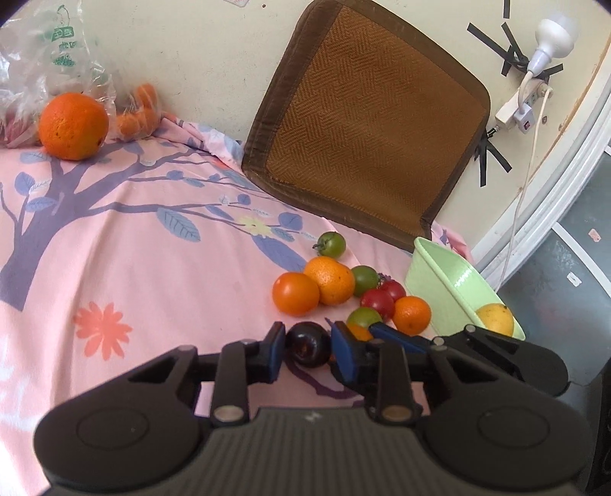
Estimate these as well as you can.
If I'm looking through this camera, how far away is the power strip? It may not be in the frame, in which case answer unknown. Roughly 39.1cm
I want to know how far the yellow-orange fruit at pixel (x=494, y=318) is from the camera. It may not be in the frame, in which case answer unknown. Roughly 29.6cm
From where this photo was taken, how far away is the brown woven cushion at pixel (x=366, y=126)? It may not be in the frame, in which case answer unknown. Roughly 39.1cm
